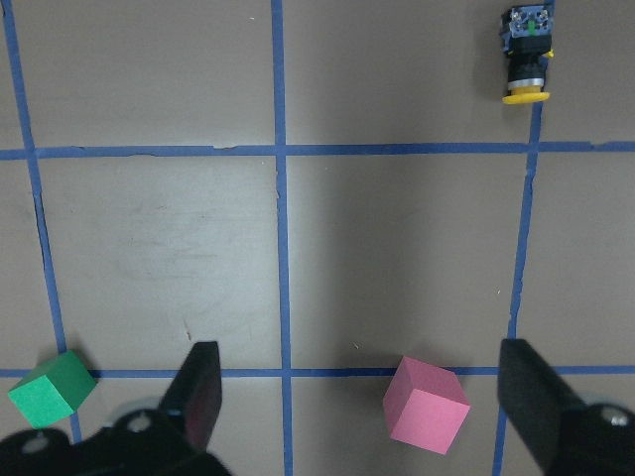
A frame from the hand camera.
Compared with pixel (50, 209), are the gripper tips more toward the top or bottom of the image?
Bottom
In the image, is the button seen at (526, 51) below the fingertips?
No
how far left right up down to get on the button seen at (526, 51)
Right: 14.9 centimeters and up: 14.3 centimeters
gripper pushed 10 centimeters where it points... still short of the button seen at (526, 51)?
Yes
